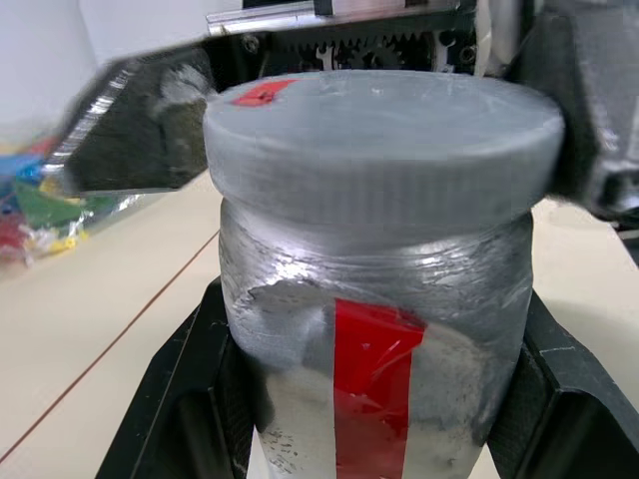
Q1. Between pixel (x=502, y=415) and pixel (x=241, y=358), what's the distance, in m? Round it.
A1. 0.05

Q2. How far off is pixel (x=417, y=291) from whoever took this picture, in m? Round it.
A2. 0.05

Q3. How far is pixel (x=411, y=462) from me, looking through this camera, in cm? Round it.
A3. 6

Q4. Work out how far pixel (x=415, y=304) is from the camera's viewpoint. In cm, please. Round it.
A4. 5

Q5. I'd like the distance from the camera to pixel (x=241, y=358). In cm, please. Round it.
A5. 7

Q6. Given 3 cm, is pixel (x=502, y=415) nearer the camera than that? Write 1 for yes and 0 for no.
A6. 0

